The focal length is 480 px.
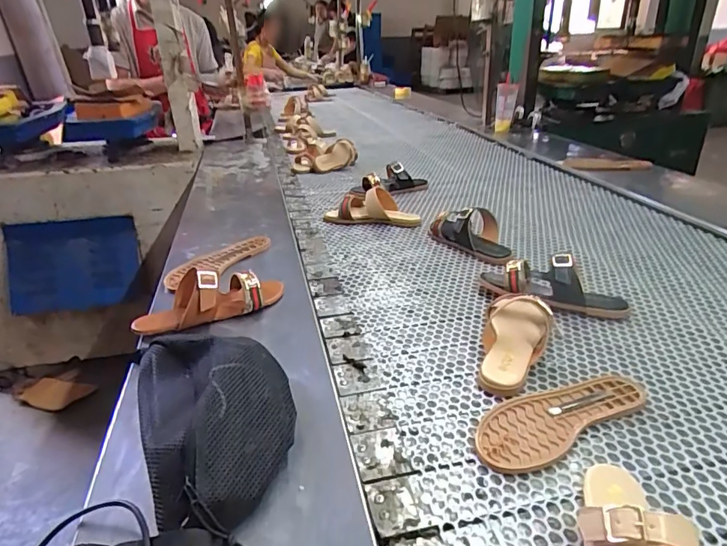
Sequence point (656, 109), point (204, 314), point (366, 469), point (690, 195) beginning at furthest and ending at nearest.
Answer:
point (656, 109) > point (690, 195) > point (204, 314) > point (366, 469)

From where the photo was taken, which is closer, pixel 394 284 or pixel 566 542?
pixel 566 542

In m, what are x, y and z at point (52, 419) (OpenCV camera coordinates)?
(-1.055, 0.497, 1.625)

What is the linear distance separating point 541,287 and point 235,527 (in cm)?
58.1

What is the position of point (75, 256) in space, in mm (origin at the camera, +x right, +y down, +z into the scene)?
(-984, -58, 1637)

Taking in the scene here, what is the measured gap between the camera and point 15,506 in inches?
52.08

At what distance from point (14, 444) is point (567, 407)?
171.4 cm

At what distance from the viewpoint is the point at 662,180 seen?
1.337 metres

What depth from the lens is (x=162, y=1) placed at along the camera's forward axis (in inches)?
69.46

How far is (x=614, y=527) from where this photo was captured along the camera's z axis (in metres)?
0.352

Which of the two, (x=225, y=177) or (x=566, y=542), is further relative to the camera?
(x=225, y=177)

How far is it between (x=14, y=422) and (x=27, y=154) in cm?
93.6

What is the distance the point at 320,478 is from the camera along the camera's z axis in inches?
17.54

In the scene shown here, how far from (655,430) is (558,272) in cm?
26.2

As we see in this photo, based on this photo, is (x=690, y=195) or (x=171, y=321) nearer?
(x=171, y=321)

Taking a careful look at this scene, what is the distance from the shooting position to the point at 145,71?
8.098ft

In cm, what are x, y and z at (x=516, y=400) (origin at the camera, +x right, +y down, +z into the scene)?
(17.9, 14.8, 56.0)

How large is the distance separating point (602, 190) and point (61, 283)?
5.591 ft

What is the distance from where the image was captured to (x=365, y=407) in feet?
1.877

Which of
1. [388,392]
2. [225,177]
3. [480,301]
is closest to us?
[388,392]

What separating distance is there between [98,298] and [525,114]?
5.973ft

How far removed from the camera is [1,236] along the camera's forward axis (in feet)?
5.244

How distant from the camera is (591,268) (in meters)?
0.883
